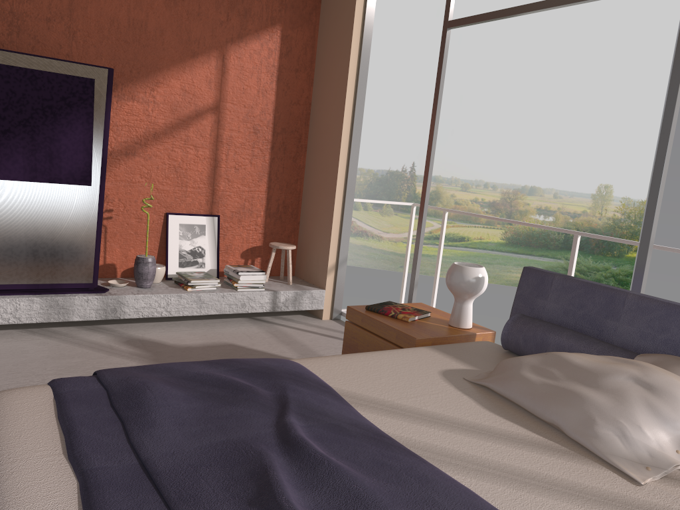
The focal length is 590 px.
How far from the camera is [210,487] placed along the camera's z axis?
4.42 feet

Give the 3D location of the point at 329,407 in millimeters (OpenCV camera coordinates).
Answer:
(-33, 487, 1882)

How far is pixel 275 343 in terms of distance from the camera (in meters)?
4.39

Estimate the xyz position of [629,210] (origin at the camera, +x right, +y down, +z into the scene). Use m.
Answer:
(10.24, -1.58, 20.81)

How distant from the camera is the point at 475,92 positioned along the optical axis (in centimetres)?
2092

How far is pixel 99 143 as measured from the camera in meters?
4.11

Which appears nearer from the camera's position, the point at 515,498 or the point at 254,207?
the point at 515,498

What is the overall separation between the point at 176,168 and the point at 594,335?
11.5 feet

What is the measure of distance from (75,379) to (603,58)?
22.0 meters

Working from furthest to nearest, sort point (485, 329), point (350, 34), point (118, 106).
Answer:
point (350, 34) > point (118, 106) > point (485, 329)

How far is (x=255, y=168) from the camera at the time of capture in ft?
17.1

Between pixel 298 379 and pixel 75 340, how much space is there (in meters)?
2.53

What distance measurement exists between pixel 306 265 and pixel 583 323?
315cm

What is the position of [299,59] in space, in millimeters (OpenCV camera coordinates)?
(-358, -1745, 5253)

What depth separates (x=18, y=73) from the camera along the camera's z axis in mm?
3797

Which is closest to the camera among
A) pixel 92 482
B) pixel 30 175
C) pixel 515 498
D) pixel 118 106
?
pixel 92 482

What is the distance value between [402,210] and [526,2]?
27.4 ft

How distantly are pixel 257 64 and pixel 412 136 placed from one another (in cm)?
1689

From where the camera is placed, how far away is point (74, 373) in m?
3.42

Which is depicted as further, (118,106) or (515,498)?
(118,106)

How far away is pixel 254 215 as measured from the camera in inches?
208

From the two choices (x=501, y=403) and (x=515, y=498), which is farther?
(x=501, y=403)

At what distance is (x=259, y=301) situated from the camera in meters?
4.83
